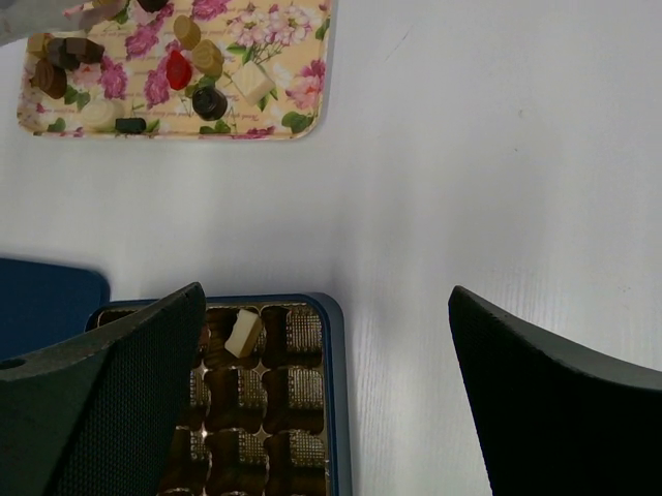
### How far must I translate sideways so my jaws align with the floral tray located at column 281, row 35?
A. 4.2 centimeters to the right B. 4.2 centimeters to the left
B

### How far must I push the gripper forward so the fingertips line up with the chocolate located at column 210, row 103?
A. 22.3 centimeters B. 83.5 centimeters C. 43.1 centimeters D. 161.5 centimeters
A

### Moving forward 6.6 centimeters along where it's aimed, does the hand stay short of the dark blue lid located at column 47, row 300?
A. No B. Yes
B

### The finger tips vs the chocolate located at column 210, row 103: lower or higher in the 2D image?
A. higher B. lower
B

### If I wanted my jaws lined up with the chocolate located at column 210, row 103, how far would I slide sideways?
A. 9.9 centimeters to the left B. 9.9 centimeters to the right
A

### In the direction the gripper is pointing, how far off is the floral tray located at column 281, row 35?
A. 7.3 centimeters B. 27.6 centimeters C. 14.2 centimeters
B

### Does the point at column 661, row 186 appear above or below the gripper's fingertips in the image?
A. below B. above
B

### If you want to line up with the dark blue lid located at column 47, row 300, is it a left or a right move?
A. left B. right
A

